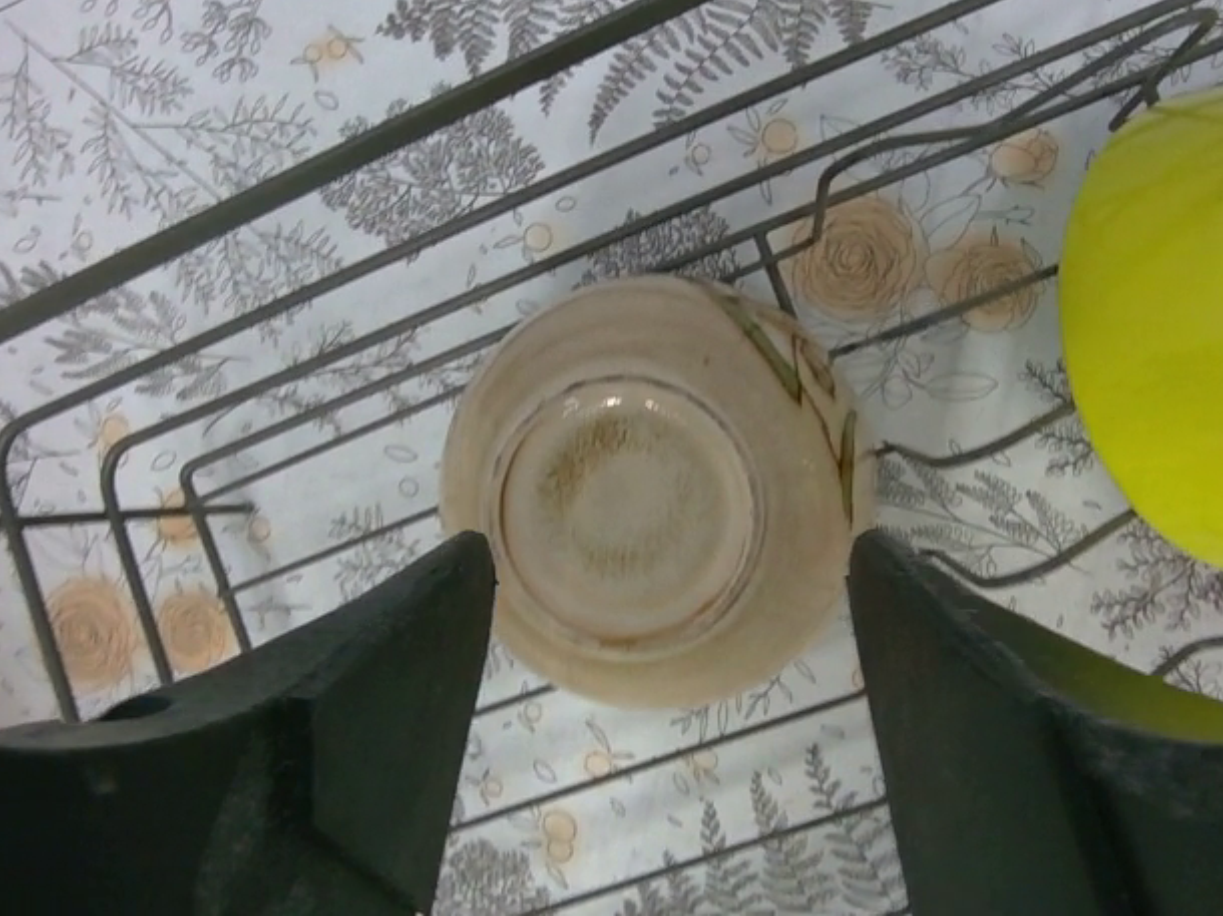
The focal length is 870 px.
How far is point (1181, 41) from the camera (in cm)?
24.7
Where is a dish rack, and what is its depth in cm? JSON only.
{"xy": [1175, 33], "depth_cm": 24.7}
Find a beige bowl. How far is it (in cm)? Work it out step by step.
Position in the image: (656, 464)
Opposite edges: (567, 301), (757, 681)
Span in the image = sqrt((757 - 567)^2 + (681 - 301)^2) = 425 px
True span ≈ 9.6 cm
Distance from the camera = focal length * true span / span in the image = 870 * 9.6 / 425 = 19.7 cm
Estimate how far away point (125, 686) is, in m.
0.30
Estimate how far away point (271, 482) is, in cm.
28.9
